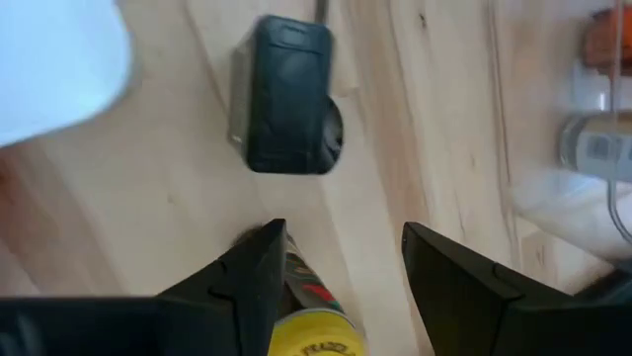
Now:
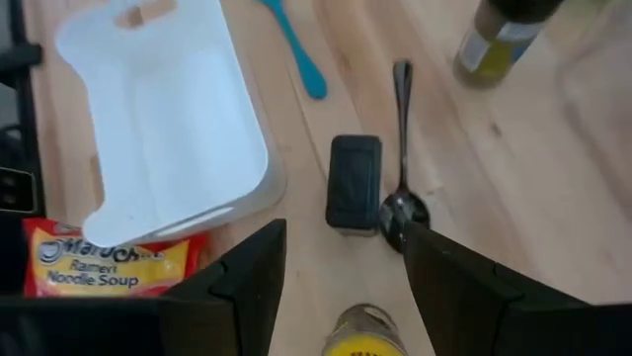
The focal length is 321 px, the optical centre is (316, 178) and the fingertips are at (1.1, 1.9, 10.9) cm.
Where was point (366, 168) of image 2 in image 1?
[309, 84]
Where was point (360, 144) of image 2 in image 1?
[302, 40]
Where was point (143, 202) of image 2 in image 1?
out of view
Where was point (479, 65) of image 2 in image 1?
out of view
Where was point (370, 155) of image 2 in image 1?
[317, 61]
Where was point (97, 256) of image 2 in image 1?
out of view
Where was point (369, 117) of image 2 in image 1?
out of view
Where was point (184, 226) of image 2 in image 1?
out of view
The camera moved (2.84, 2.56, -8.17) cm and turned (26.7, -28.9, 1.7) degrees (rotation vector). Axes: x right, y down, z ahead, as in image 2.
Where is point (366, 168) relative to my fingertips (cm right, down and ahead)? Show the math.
Match in image 1: (309, 84)
Lens distortion: small
Corrected for the turn = (309, 84) rotated by (-26.7, 28.9, -1.7) degrees = (484, 236)
Disparity in x = 484 - 366 = 118 px
Pixels from centre = 484 - 316 = 168 px
Depth = (focal length × move right - pixels from centre × move ahead) / disparity = (321 × 2.84 - 168 × (-8.17)) / 118 = (911.64 - (-1372.56)) / 118 = 2284.2 / 118 = 19.4 cm
Right of the camera = (x - centre x) × depth / focal length = (366 - 316) × 19.4 / 321 = 3.0 cm
Down from the camera = (y - centre y) × depth / focal length = (168 - 178) × 19.4 / 321 = -0.6 cm
From the fingertips = (right, down, depth) - fingertips = (3.0, -0.6, 19.4) - (1.1, 1.9, 10.9) = (1.9, -2.5, 8.5) cm
Between the fingers? no
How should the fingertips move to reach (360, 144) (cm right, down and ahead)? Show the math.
Match in image 1: (302, 40)
Lens distortion: small
Corrected for the turn = (302, 40) rotated by (-26.7, 28.9, -1.7) degrees = (470, 192)
Disparity in x = 470 - 360 = 110 px
Pixels from centre = 470 - 316 = 154 px
Depth = (focal length × move right - pixels from centre × move ahead) / disparity = (321 × 2.84 - 154 × (-8.17)) / 110 = (911.64 - (-1258.18)) / 110 = 2169.82 / 110 = 19.7 cm
Right of the camera = (x - centre x) × depth / focal length = (360 - 316) × 19.7 / 321 = 2.7 cm
Down from the camera = (y - centre y) × depth / focal length = (144 - 178) × 19.7 / 321 = -2.1 cm
From the fingertips = (right, down, depth) - fingertips = (2.7, -2.1, 19.7) - (1.1, 1.9, 10.9) = (1.6, -4.0, 8.8) cm
Between the fingers? no
